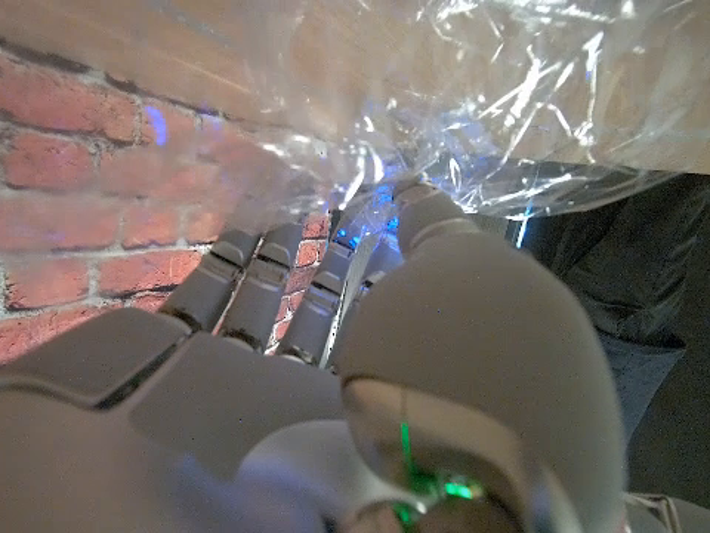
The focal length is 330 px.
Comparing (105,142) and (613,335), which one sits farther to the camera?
(613,335)

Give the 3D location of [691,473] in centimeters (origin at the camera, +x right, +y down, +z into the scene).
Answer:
(91.8, 52.9, 100.1)

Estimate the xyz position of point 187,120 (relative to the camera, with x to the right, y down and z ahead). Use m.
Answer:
(-0.270, -0.215, 0.506)

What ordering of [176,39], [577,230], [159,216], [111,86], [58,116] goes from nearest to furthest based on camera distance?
[176,39]
[58,116]
[111,86]
[159,216]
[577,230]

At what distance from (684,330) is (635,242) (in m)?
0.321

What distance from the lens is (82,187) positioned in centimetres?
39.6

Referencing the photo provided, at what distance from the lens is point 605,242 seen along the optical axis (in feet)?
3.083

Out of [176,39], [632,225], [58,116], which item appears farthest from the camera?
[632,225]

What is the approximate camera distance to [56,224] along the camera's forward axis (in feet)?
1.241

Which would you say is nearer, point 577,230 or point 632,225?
point 632,225

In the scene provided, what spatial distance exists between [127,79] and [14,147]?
15.4 cm

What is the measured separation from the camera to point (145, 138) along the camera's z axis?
1.495 ft

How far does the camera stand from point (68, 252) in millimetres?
396

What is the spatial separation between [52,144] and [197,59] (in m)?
0.227

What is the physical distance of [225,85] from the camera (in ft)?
1.222

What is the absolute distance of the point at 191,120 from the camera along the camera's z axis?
51.3cm

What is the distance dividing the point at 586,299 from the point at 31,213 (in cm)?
117.0

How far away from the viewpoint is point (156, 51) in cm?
29.0

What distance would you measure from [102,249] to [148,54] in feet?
0.873

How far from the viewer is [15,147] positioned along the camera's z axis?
1.089 ft

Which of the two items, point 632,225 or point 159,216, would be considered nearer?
point 159,216

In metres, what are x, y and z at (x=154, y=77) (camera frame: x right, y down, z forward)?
(-0.245, -0.212, 0.383)

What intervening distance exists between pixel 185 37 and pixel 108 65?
201 mm
